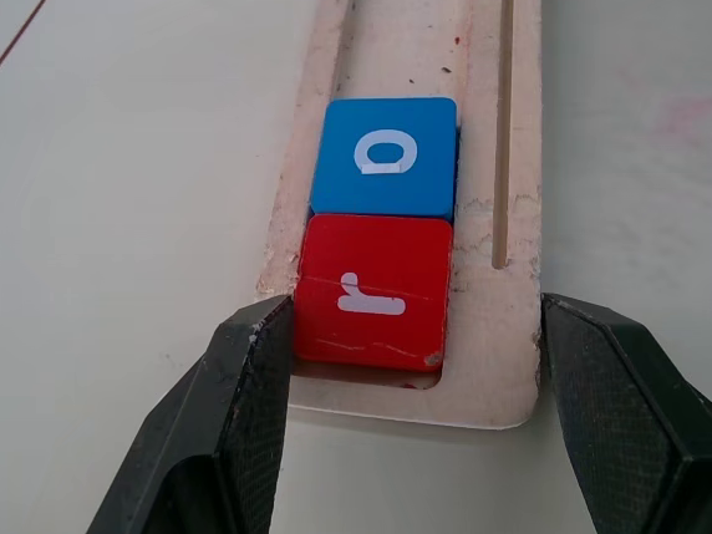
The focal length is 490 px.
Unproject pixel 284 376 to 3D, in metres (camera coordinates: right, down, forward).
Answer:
(-0.013, 0.021, 0.093)

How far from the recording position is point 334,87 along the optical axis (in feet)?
0.436

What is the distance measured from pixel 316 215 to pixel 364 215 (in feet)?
0.034

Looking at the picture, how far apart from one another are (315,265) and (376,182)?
2.3 cm

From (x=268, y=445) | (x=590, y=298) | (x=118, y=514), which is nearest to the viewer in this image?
(x=118, y=514)

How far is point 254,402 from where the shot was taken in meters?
0.071

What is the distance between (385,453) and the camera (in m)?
0.101

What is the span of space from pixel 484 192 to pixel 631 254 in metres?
0.037

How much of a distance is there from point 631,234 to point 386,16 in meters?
0.092

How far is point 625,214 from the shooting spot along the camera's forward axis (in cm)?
11.4

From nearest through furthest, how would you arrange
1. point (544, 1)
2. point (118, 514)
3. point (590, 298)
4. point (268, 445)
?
point (118, 514) < point (268, 445) < point (590, 298) < point (544, 1)

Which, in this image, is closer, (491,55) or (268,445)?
(268,445)

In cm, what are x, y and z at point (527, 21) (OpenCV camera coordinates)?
(4.4, -6.4, 12.6)

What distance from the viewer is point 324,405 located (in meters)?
0.097

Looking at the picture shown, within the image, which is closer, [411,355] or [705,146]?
[411,355]

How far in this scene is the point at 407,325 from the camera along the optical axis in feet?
0.311

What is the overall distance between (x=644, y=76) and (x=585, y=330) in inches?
3.38

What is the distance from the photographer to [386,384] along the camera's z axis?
97 millimetres

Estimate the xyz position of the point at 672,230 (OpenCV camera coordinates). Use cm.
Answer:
(7.3, -0.8, 11.1)

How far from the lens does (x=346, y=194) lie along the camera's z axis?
108 mm

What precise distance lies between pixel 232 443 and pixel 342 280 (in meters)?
0.045

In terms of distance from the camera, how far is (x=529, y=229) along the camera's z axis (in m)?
0.105

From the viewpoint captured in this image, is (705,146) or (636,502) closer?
(636,502)
